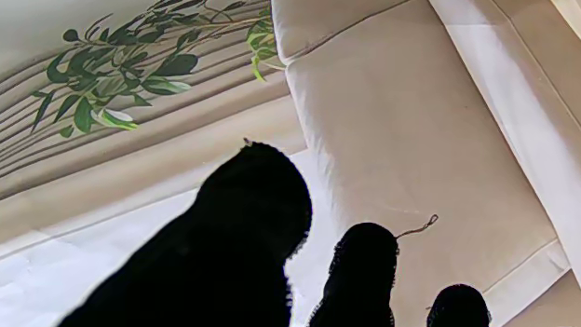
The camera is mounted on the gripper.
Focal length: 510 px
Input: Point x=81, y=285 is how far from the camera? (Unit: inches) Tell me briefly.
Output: From where the picture was taken, point x=81, y=285 is about 24.1 inches away.
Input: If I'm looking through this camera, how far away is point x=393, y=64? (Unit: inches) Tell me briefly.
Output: Point x=393, y=64 sits 22.8 inches from the camera.
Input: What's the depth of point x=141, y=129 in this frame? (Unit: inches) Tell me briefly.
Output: The distance between the lens and point x=141, y=129 is 25.5 inches.
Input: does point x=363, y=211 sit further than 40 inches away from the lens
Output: No
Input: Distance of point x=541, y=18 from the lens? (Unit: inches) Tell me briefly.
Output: The distance from the camera to point x=541, y=18 is 19.2 inches.
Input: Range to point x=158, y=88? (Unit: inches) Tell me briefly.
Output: Relative to the camera, point x=158, y=88 sits at a depth of 26.3 inches.
